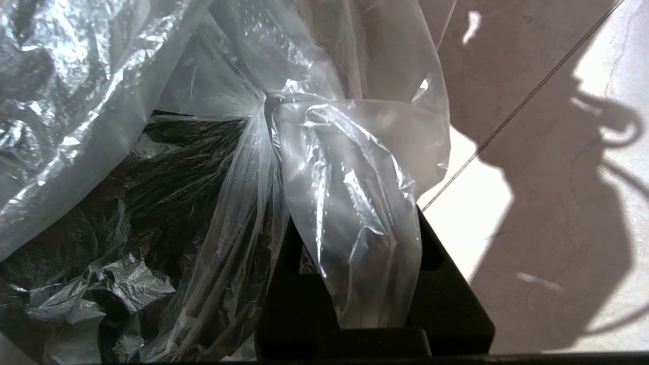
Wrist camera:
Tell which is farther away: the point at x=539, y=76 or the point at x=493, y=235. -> It's the point at x=493, y=235.
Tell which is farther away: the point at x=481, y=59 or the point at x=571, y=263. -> It's the point at x=571, y=263.
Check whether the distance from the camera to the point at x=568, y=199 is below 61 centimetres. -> Yes
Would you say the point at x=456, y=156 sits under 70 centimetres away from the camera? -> Yes
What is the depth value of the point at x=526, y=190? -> Depth: 30 centimetres.
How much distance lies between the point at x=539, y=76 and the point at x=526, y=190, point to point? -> My estimate is 10 centimetres.
